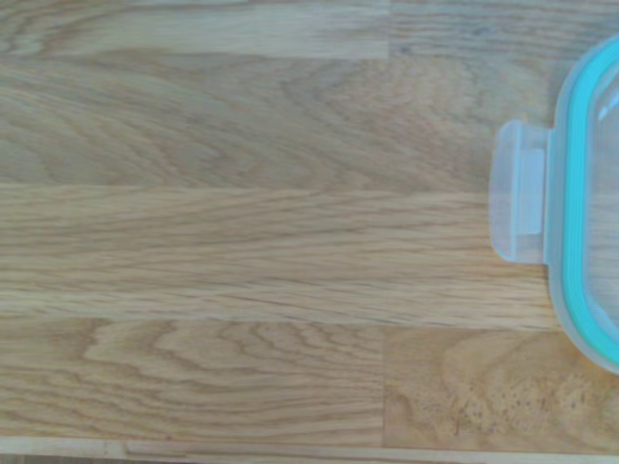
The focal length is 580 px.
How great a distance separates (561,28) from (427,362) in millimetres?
134

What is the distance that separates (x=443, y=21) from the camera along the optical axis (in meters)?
0.221

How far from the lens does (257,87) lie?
0.222 m

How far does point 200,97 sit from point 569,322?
0.519 feet

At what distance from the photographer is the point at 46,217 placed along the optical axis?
22.1 cm

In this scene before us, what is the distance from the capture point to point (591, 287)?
212 millimetres

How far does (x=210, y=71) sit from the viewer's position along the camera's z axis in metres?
0.223

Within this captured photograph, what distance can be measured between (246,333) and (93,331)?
57 millimetres

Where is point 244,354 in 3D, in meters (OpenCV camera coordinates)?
(-0.028, 0.044, 0.216)

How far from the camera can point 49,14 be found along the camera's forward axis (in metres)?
0.226

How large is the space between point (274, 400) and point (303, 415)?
0.012 metres

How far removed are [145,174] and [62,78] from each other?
1.94 inches

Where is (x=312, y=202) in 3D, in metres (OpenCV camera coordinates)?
(-0.002, -0.012, 0.219)

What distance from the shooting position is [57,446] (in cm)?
21.6

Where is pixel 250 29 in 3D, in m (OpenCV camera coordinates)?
(-0.026, -0.079, 0.224)

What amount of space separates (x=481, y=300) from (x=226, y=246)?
9.7 cm

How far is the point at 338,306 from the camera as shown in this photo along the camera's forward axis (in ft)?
0.709

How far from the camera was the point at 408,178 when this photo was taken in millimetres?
218
